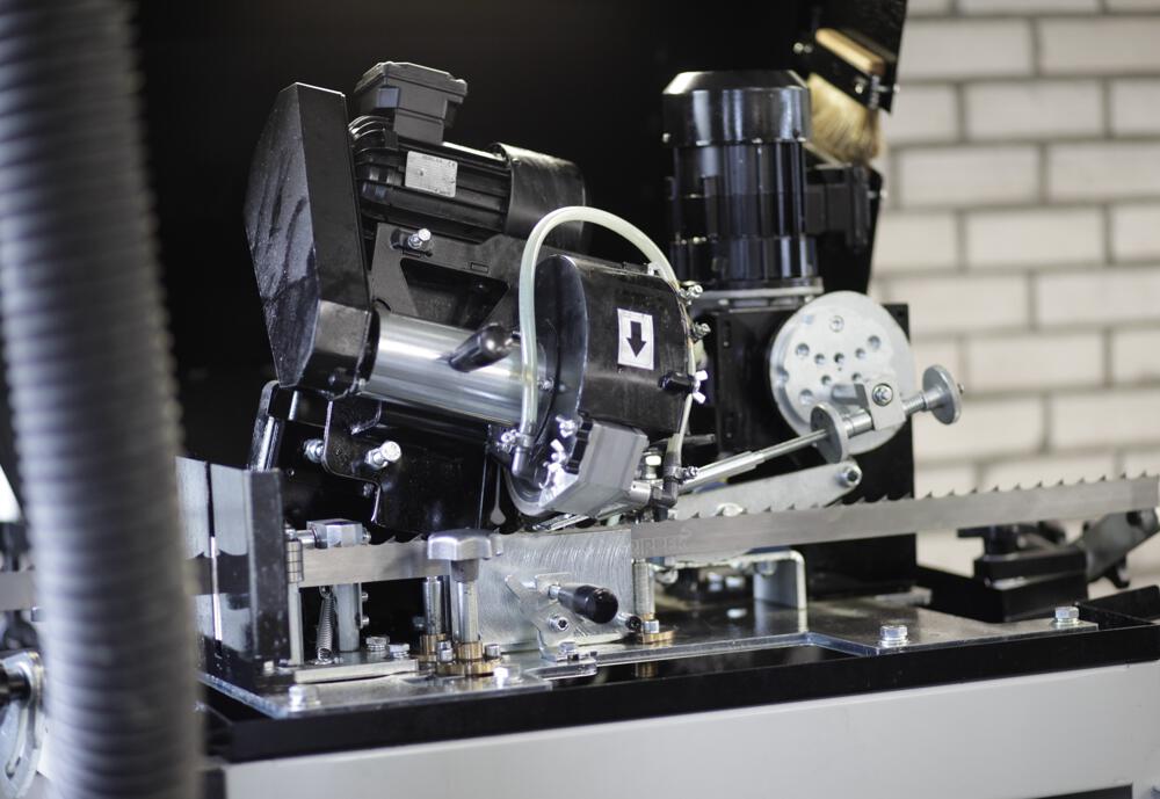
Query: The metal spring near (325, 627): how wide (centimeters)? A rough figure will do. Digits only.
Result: 1
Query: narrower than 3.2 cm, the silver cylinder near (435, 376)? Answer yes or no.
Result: no
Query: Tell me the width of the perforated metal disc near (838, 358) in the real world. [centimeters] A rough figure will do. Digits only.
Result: 12
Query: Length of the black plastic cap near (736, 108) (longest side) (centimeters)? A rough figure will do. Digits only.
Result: 12
